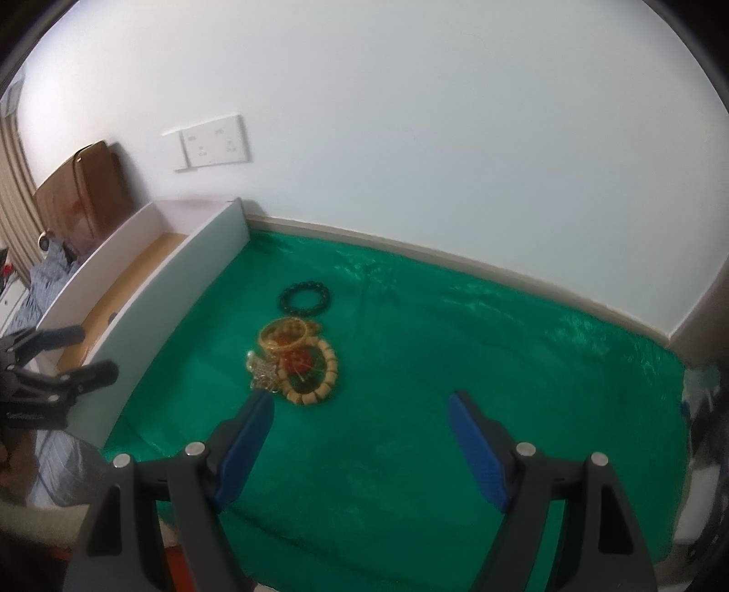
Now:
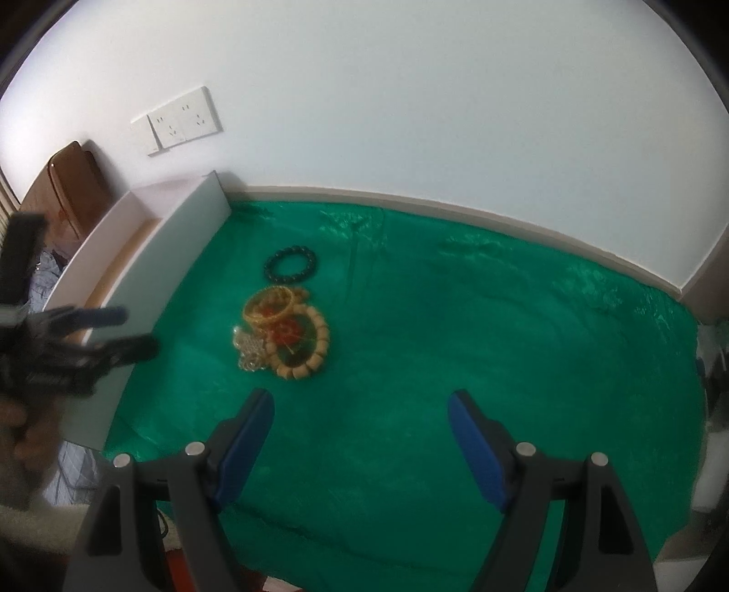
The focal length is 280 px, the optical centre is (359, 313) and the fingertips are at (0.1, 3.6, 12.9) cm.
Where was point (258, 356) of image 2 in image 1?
[271, 380]
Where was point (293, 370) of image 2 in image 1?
[302, 396]
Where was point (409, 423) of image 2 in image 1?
[407, 452]
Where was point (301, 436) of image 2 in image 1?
[306, 457]
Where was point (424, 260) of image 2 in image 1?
[429, 305]
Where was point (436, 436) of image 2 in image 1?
[430, 466]
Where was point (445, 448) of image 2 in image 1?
[438, 477]
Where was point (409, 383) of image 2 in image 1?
[408, 416]
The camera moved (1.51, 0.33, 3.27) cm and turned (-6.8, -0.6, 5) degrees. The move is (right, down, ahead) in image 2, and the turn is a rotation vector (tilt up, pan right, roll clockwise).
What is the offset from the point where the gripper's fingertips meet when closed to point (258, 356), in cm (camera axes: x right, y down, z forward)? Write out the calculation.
In image 1: (271, 380)
Lens distortion: small
With the camera's turn undone = (271, 380) rotated by (6.8, 0.6, -5) degrees = (281, 353)
Disparity in x = 281 − 258 = 23 px
Pixels from centre = 281 − 359 = -78 px
Depth = (focal length × move right − pixels from centre × move ahead) ÷ disparity = (280 × 1.51 − (-78) × 3.27) ÷ 23 = (422.8 − (-255.06)) ÷ 23 = 677.86 ÷ 23 = 29.5 cm
Right of the camera ≈ -11.2 cm
Down from the camera ≈ 4.7 cm
Offset = (right, down, depth) − fingertips = (-11.2, 4.7, 29.5) − (0.1, 3.6, 12.9) = (-11.3, 1.1, 16.6) cm
Between the fingers? no
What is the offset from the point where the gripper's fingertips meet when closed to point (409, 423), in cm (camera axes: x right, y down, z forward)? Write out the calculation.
In image 1: (407, 452)
Lens distortion: too large to triangulate
Estimated depth ≈ 25.8 cm
Right of the camera ≈ 5.0 cm
Down from the camera ≈ 10.8 cm
Offset = (right, down, depth) − fingertips = (5.0, 10.8, 25.8) − (0.1, 3.6, 12.9) = (4.9, 7.2, 12.9) cm
Between the fingers? no
